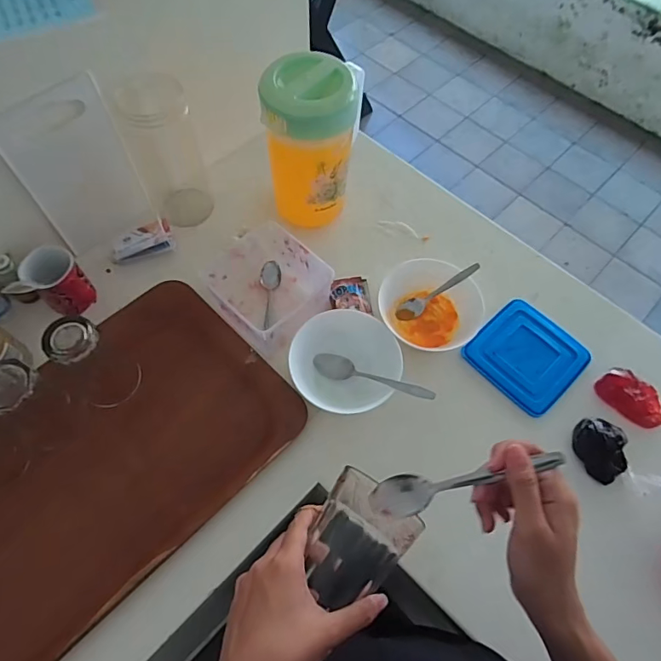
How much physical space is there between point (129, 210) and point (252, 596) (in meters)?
0.608

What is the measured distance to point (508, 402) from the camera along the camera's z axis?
2.112 feet

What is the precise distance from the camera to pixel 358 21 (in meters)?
2.260

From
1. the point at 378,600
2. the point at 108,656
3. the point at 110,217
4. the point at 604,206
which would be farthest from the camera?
the point at 604,206

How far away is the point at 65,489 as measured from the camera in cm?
57.2

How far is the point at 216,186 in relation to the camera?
0.794 m

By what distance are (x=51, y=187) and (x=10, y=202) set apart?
0.054 m

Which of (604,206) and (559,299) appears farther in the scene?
(604,206)

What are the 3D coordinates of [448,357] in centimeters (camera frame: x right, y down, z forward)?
(16.2, 3.7, 65.7)

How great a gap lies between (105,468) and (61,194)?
0.371 metres

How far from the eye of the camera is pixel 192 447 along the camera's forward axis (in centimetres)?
61.9

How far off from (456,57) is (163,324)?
2.118 meters

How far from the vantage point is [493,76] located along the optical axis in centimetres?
213.2

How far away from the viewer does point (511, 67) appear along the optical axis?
7.112 feet

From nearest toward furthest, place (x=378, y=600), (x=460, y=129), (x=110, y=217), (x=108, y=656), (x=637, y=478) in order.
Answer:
1. (x=378, y=600)
2. (x=108, y=656)
3. (x=637, y=478)
4. (x=110, y=217)
5. (x=460, y=129)

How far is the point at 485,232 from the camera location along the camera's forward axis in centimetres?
77.5

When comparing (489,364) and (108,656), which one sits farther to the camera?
(489,364)

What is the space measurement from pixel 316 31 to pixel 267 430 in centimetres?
144.7

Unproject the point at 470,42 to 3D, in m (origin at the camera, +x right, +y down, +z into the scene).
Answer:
(0.662, -1.363, 2.257)

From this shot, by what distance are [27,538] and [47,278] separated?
32.4 centimetres

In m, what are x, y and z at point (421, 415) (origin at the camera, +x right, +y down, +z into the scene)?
(0.126, 0.117, 0.662)

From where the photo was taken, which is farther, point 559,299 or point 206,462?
point 559,299

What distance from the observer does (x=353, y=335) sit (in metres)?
0.664
